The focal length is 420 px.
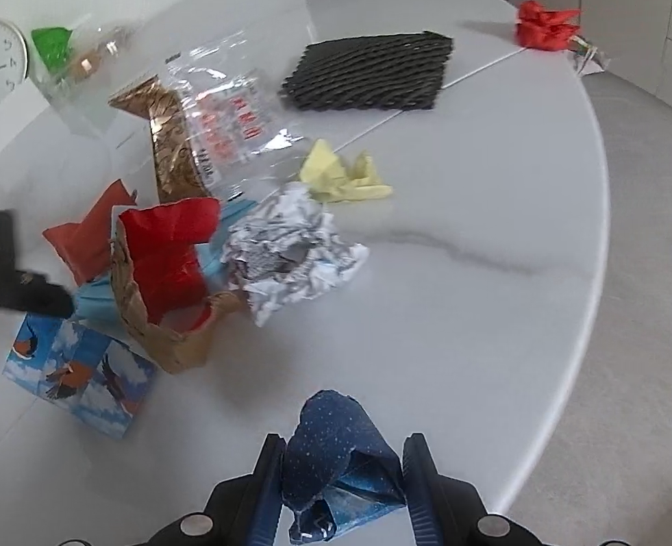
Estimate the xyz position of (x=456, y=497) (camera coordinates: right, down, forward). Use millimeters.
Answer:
(26, 48, 79)

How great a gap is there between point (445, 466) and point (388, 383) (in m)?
0.046

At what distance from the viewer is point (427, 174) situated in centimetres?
25.4

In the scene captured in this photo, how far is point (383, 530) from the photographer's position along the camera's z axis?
0.148 meters

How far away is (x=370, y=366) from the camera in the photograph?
0.628 ft

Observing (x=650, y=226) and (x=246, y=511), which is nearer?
(x=246, y=511)

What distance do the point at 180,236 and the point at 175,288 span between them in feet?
0.210

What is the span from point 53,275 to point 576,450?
37.42 inches

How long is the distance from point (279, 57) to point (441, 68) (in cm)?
19.5

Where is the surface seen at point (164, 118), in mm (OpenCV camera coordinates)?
(-96, -91, 216)

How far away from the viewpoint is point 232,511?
0.076 meters

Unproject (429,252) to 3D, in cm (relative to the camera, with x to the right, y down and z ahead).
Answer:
(4.9, -1.2, 22.0)

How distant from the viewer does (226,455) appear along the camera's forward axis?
18.3 centimetres

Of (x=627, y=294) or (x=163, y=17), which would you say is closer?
(x=163, y=17)

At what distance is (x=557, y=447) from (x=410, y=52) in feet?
2.678

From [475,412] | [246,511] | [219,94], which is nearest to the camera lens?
[246,511]

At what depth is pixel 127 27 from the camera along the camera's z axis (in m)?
0.721

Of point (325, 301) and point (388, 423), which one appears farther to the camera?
point (325, 301)

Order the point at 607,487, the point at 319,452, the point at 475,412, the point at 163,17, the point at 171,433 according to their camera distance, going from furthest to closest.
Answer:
the point at 163,17 → the point at 607,487 → the point at 171,433 → the point at 475,412 → the point at 319,452

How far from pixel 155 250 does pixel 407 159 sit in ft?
0.545

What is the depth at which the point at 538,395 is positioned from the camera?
16.3 cm

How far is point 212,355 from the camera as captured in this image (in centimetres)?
21.7

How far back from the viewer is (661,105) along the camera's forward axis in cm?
127.2
